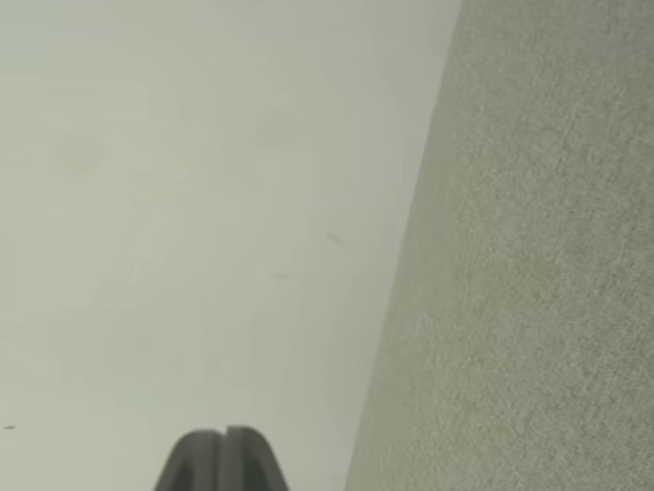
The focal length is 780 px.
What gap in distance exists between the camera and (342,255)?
0.589 meters

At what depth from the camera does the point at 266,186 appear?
56.5 centimetres

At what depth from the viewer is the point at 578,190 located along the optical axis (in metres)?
0.270

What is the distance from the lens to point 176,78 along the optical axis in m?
0.535

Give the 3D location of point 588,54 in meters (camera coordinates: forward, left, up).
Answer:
(0.279, -0.083, 0.059)

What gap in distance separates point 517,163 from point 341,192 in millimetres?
265

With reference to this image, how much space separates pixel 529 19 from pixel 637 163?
4.24 inches

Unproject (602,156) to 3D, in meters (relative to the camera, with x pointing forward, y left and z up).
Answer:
(0.258, -0.083, 0.026)

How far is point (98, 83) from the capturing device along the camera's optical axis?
20.80 inches

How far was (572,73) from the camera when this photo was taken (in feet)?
0.941

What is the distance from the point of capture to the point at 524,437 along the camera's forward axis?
0.902 ft

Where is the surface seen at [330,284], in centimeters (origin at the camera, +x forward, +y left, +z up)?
(59.3, -0.1, -2.8)

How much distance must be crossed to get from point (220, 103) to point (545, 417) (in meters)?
0.349

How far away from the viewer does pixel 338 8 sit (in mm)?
540

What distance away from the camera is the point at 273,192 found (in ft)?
1.860
